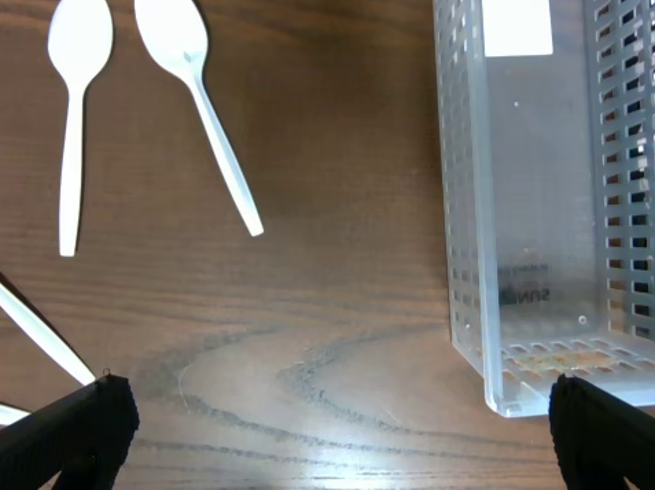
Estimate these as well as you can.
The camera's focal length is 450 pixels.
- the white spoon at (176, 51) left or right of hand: left
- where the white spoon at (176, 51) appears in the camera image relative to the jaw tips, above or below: above
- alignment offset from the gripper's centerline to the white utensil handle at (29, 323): left by 7.5 inches, then down by 3.6 inches
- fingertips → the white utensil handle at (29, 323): 10.3 inches
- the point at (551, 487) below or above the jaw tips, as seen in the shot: below
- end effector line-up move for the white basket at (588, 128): right by 6.7 inches, then up by 0.4 inches
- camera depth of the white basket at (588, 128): 11.9 inches
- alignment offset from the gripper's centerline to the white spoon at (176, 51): left by 4.0 inches, then up by 2.3 inches
